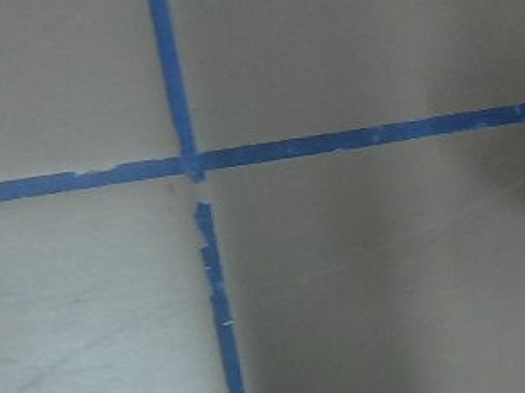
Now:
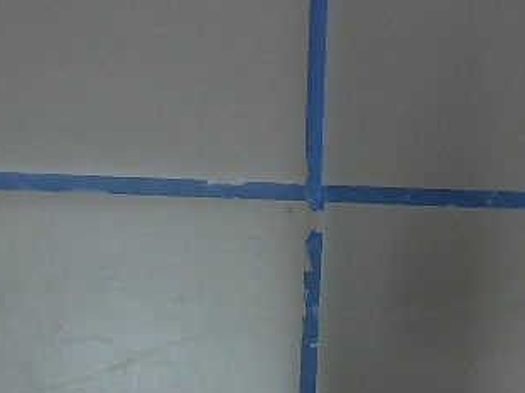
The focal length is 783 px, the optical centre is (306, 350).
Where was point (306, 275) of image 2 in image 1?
[203, 252]
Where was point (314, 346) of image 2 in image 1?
[229, 324]
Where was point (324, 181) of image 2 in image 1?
[199, 148]
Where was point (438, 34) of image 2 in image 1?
out of view
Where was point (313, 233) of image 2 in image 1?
[200, 206]
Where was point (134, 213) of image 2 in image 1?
[8, 223]
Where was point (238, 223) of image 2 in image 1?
[121, 211]
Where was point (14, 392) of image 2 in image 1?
out of view
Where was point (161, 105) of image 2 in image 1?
[10, 102]
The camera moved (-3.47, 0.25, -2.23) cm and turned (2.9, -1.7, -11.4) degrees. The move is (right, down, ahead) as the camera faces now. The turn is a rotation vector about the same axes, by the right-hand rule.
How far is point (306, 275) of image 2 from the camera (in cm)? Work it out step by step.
Match in image 1: (203, 252)
Lens distortion: small
Corrected for the turn = (203, 252) rotated by (-2.9, 1.7, 11.4) degrees = (244, 276)
Parallax in x = 244 − 306 = -62 px
Pixels from centre = 244 − 306 = -62 px
Depth = (focal length × move right − pixels from centre × move ahead) ÷ parallax = (783 × (-3.47) − (-62) × (-2.23)) ÷ (-62) = (-2717.01 − 138.26) ÷ (-62) = -2855.27 ÷ (-62) = 46.1 cm
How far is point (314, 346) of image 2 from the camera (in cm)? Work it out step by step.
Match in image 1: (229, 324)
Lens distortion: small
Corrected for the turn = (229, 324) rotated by (-2.9, 1.7, 11.4) degrees = (255, 351)
Parallax in x = 255 − 314 = -59 px
Pixels from centre = 255 − 306 = -51 px
Depth = (focal length × move right − pixels from centre × move ahead) ÷ parallax = (783 × (-3.47) − (-51) × (-2.23)) ÷ (-59) = (-2717.01 − 113.73) ÷ (-59) = -2830.74 ÷ (-59) = 48.0 cm
